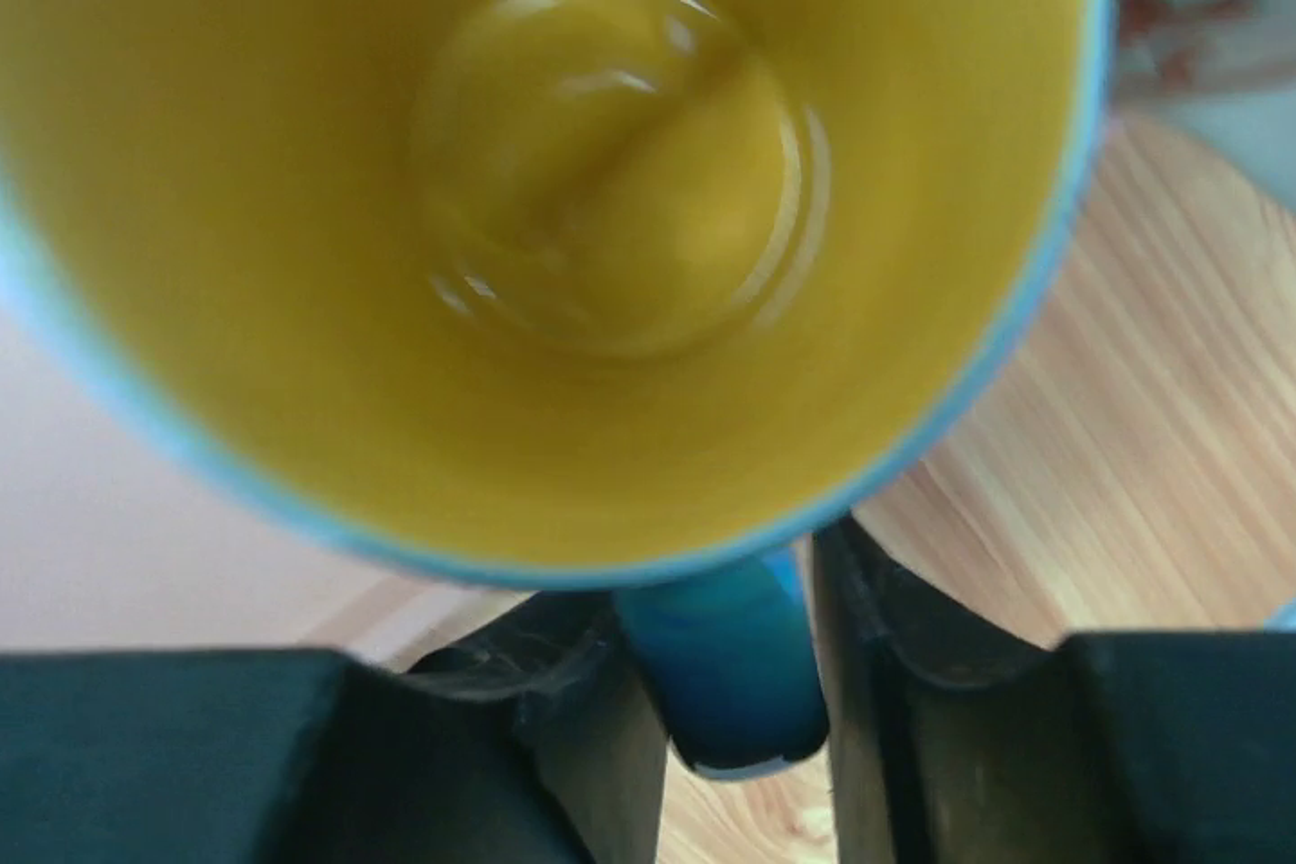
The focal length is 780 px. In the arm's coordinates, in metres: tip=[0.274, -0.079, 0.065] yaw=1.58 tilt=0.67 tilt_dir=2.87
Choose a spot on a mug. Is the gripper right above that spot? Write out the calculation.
Mug: pixel (236, 261)
Going straight down, the gripper lands at: (721, 520)
Gap right in the picture ≈ -0.054 m
Gap up in the picture ≈ 0.051 m
Picture right, in the arm's axes = (cos(yaw), sin(yaw)) = (cos(1.58), sin(1.58)) = (-0.009, 1.000)
Picture up, in the arm's axes = (-sin(yaw), cos(yaw)) = (-1.000, -0.009)
Move = gap right × picture right + gap up × picture up = -0.054 × (-0.009, 1.000) + 0.051 × (-1.000, -0.009) = (-0.051, -0.054) m
New position = tip + move = (0.274, -0.079) + (-0.051, -0.054) = (0.223, -0.133) m
Length of the move = √((-0.051)² + (-0.054)²) = 0.074 m
Lined up (within 0.02 m)? 0.074 ≥ 0.02, so no
